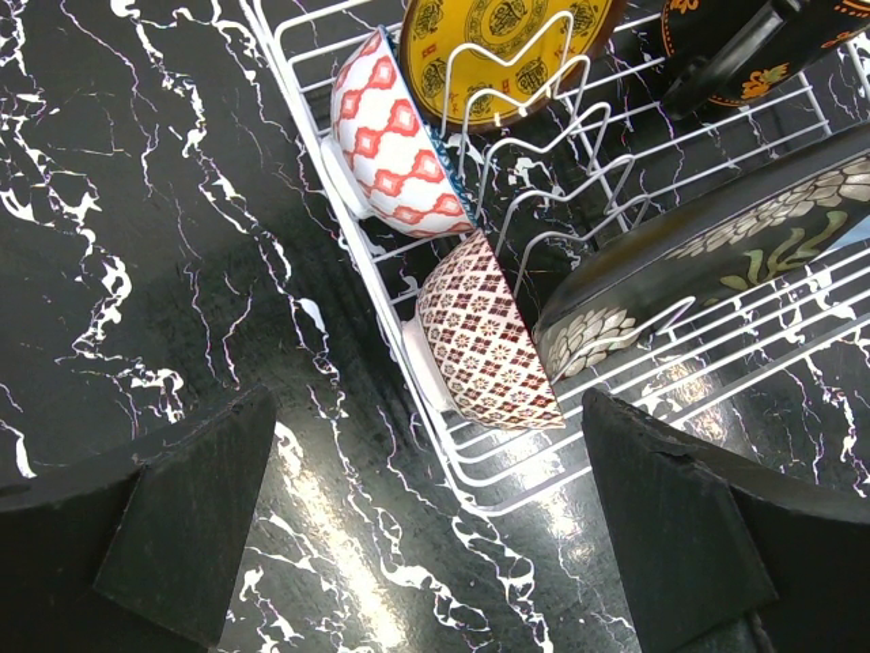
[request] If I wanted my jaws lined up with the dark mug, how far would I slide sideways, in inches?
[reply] 6.5 right
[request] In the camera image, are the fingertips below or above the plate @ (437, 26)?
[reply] below
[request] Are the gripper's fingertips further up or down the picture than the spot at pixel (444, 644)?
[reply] up
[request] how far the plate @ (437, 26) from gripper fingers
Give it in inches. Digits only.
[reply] 9.3
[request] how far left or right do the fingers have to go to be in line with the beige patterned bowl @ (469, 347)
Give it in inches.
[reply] 0.7 right
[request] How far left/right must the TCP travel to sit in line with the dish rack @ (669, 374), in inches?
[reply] 6.8 right
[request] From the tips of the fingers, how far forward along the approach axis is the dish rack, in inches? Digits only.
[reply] 5.9
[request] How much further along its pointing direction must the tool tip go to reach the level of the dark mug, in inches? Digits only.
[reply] 9.0
